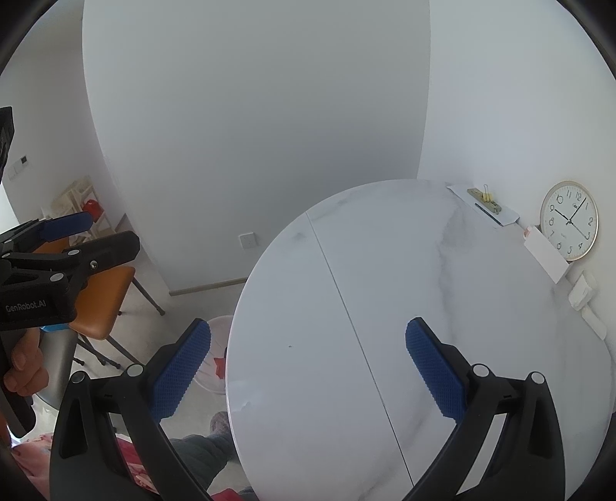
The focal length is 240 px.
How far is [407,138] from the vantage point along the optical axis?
1.107 m

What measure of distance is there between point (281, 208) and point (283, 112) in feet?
1.609

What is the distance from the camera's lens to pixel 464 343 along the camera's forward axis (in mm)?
368

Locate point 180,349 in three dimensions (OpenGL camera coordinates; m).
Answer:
(-0.052, -0.039, -0.082)

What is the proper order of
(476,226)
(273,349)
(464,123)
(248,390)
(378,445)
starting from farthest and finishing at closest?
1. (464,123)
2. (476,226)
3. (273,349)
4. (248,390)
5. (378,445)

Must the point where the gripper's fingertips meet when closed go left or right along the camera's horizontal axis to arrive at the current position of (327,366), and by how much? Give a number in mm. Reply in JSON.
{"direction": "right", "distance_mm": 32}

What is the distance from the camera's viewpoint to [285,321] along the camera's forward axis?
16.86 inches

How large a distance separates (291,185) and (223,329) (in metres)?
0.751

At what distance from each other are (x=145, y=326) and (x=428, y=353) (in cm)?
159.8

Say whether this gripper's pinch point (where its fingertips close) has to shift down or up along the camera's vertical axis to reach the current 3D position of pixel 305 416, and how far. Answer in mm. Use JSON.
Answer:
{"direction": "down", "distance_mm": 210}

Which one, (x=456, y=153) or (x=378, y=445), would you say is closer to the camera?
(x=378, y=445)

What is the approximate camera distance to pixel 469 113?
2.428 ft

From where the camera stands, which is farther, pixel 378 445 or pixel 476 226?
pixel 476 226

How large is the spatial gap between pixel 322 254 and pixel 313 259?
0.084 feet

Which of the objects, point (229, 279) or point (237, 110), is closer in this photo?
point (237, 110)

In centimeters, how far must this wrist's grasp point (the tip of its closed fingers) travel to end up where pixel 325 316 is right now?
31.8

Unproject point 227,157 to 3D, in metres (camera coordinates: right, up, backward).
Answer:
(-0.352, 0.423, -0.946)

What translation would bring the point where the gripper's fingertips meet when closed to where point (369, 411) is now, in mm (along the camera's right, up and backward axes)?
(94, -208, -172)

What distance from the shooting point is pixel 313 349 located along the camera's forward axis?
0.386 meters

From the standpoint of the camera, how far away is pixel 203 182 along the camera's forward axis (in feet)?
3.227

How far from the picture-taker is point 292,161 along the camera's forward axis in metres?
1.050

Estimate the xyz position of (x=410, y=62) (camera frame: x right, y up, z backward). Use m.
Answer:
(0.514, 0.950, -0.806)

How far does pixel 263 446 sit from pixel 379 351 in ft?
0.823

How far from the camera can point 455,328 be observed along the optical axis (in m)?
0.395

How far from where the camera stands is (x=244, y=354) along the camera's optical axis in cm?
37.8

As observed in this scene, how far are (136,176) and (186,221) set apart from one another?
351 millimetres

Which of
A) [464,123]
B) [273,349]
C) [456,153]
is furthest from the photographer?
[456,153]
